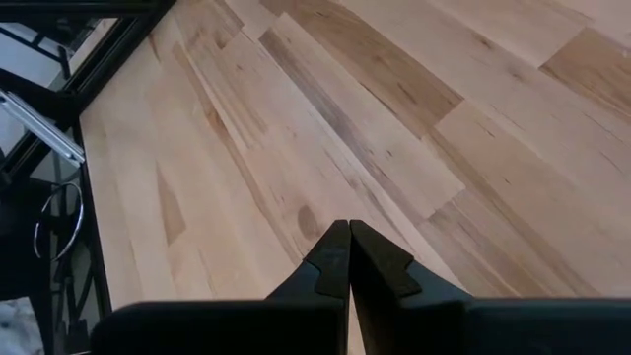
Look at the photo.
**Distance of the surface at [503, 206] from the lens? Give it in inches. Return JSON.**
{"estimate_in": 7.9}

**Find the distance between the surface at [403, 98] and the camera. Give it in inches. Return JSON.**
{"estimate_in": 10.1}

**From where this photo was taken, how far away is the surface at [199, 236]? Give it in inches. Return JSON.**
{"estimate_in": 12.6}

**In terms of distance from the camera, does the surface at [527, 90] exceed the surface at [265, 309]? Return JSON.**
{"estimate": true}

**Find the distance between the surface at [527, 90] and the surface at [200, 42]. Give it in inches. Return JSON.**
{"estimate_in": 15.2}

